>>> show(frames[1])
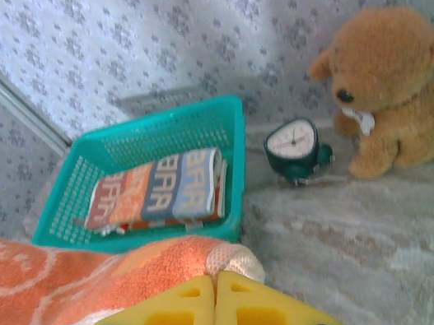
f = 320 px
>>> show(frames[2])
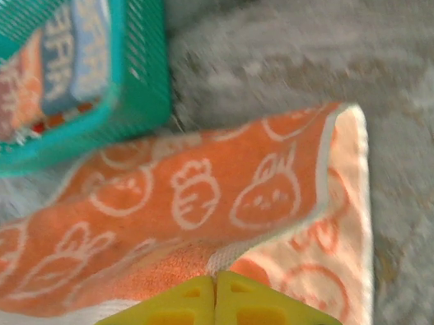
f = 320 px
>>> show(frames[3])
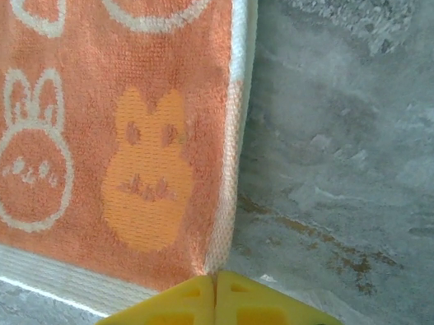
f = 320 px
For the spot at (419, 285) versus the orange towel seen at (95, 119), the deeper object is the orange towel seen at (95, 119).
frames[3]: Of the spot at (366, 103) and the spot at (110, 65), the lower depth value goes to the spot at (366, 103).
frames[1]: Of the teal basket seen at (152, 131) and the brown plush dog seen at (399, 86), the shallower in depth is the brown plush dog.
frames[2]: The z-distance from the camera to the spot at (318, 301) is 21 centimeters.
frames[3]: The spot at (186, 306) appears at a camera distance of 7 centimeters.
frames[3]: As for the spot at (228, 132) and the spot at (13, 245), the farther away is the spot at (13, 245).
